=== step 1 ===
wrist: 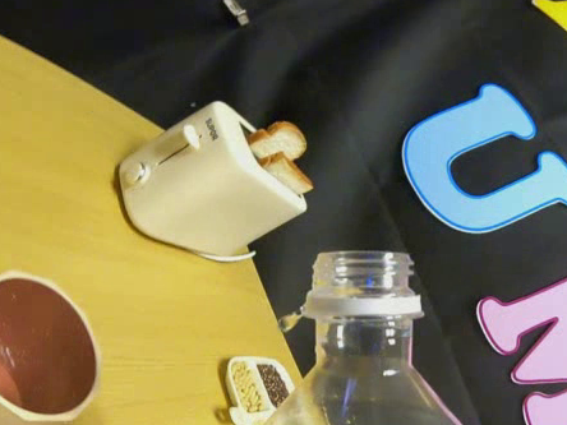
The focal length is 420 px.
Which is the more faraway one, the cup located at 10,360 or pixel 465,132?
pixel 465,132
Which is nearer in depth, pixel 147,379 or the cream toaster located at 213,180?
pixel 147,379
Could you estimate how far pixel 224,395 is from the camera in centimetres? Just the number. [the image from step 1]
40.1
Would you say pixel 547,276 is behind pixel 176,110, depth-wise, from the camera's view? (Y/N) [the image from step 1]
N.
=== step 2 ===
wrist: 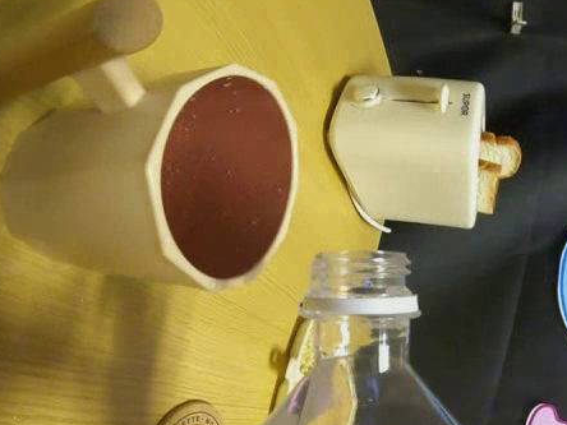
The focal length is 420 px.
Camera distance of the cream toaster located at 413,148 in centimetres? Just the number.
39.7
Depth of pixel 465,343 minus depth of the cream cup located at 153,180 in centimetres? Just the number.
49.9
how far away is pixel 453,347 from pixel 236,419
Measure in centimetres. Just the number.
44.5
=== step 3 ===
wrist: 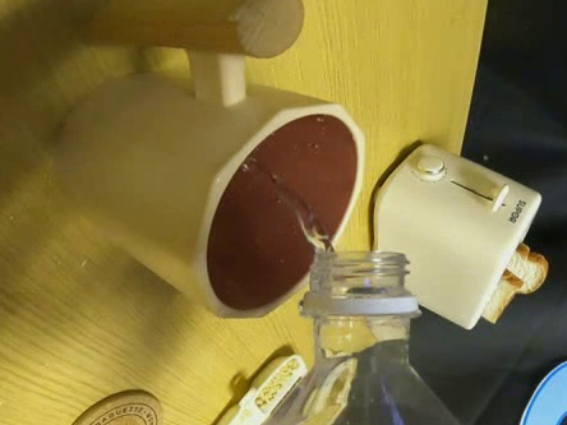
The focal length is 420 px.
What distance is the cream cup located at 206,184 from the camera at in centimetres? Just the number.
9.3
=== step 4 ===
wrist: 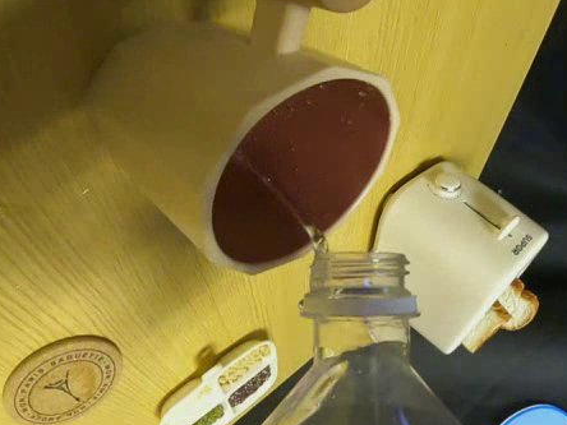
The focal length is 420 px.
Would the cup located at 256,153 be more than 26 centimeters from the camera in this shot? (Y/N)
N.
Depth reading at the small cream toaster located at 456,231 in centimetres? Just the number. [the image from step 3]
38.2
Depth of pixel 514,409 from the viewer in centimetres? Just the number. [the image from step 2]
51.1
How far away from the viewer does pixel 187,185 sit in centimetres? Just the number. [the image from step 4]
9.7
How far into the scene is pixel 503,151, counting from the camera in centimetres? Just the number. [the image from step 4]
99.9
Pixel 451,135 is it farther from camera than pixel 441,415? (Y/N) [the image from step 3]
Y.
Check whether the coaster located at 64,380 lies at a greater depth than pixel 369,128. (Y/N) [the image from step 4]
Y.
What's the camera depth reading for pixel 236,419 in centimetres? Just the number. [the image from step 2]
29.3
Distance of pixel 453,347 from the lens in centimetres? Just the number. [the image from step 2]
59.8
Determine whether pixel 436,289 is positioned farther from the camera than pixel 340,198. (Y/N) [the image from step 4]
Y.
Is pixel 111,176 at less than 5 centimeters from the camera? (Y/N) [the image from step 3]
N.
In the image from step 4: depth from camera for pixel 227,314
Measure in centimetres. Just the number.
34.4
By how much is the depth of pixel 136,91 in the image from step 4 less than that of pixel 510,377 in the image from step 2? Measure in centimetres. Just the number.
42.1
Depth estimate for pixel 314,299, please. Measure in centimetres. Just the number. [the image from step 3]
10.5
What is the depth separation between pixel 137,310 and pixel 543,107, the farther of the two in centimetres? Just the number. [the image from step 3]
69.2
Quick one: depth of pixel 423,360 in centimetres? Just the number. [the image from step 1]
62.5
